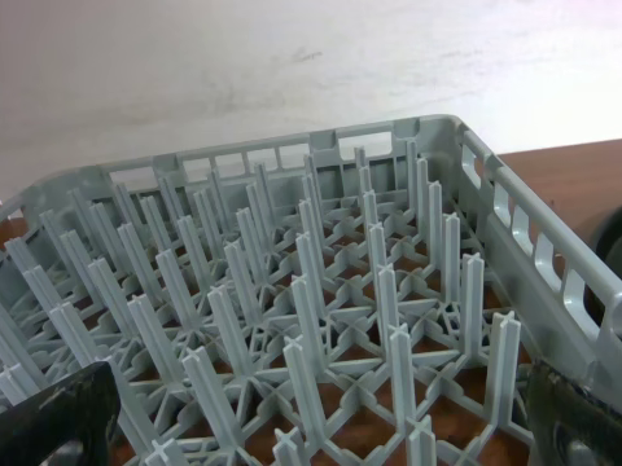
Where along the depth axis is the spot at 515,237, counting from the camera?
I'd say 0.308 m.
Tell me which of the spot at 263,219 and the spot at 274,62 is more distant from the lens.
The spot at 274,62 sits farther back.
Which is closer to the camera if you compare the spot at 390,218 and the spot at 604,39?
The closer one is the spot at 390,218.
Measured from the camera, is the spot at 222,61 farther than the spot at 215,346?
yes
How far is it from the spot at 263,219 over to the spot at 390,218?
Looks like 0.134 m.
